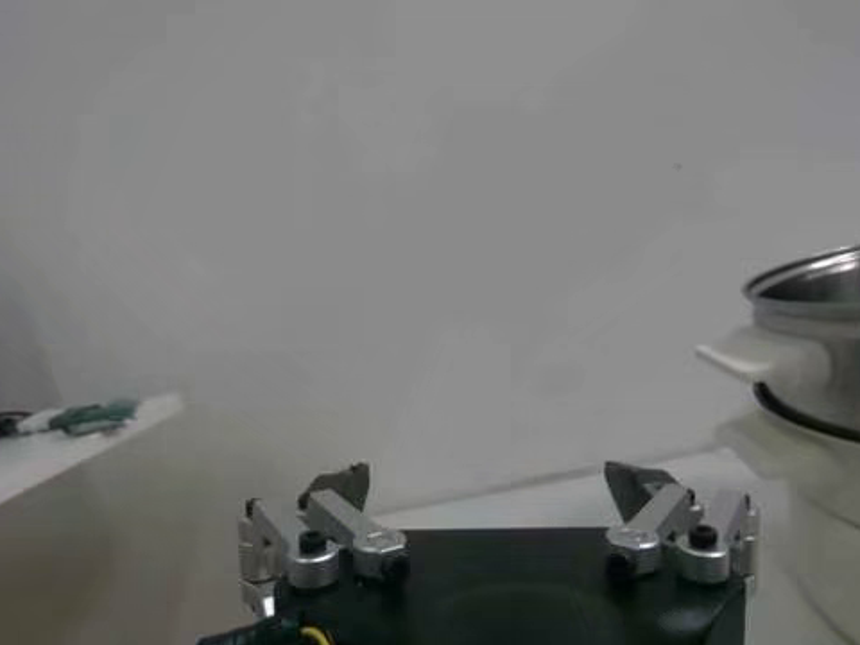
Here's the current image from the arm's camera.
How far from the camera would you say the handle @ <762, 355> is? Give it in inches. about 13.2 inches
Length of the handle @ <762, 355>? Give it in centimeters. about 7.6 centimeters
